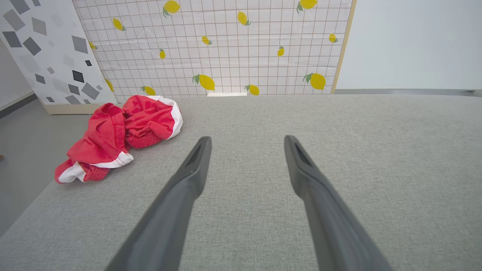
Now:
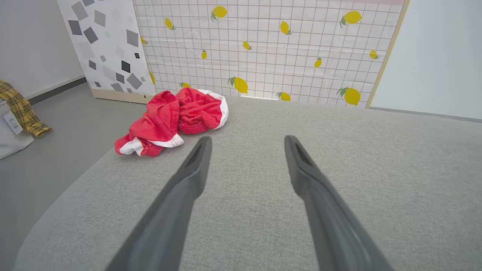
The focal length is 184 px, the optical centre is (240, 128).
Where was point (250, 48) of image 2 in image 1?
[210, 42]
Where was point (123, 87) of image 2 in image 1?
[79, 99]
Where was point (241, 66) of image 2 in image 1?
[204, 62]
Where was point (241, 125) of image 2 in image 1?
[199, 129]
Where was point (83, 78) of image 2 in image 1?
[33, 94]
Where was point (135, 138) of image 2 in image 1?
[76, 163]
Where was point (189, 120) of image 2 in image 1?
[136, 133]
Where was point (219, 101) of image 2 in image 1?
[170, 106]
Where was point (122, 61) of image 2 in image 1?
[73, 71]
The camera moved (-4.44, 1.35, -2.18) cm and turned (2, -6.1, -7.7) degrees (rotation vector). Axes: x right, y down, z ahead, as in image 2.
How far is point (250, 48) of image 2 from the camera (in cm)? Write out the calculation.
Match in image 1: (210, 42)
Lens distortion: small
Without the rotation = (210, 42) rotated by (-2, 6.1, 7.7) degrees = (241, 49)
Parallax in x = 241 − 250 = -9 px, too small to triangulate
Depth ≈ 90.3 cm
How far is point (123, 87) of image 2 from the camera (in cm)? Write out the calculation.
Match in image 1: (79, 99)
Lens distortion: small
Without the rotation = (79, 99) rotated by (-2, 6.1, 7.7) degrees = (116, 89)
Parallax in x = 116 − 123 = -7 px, too small to triangulate
Depth ≈ 120.3 cm
